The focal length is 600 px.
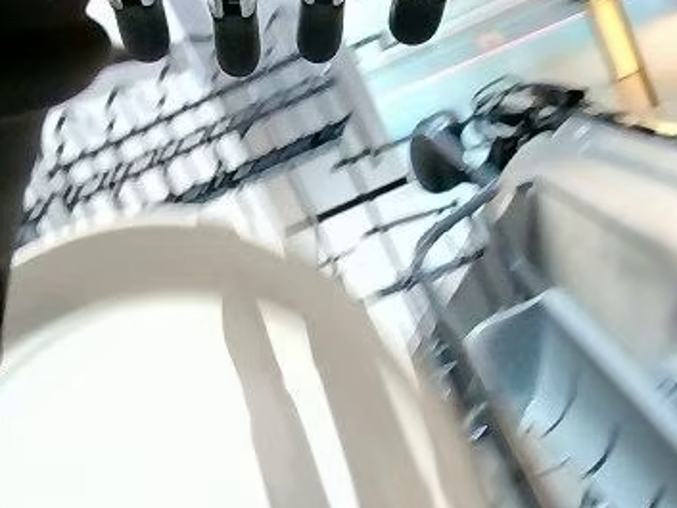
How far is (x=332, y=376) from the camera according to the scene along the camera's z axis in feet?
0.507

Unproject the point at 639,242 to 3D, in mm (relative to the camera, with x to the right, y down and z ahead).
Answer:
(127, -6, 285)

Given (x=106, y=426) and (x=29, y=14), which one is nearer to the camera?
(x=29, y=14)

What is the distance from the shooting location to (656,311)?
0.269m

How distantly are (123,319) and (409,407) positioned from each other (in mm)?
87

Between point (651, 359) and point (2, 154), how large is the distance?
0.261 metres

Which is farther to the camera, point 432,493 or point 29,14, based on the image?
point 432,493

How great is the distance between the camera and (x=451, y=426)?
0.147 metres

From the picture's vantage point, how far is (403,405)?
0.147 meters

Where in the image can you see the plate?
(175, 464)

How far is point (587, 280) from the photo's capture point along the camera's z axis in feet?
0.984

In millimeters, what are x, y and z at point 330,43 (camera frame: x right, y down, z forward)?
(-2, -59, 167)

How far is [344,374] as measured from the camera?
6.05 inches

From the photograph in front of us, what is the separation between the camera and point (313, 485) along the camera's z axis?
0.145 metres

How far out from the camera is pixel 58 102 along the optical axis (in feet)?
0.198

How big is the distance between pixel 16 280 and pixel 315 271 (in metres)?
0.094

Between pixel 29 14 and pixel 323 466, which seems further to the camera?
pixel 323 466

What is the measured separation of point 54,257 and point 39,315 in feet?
0.060
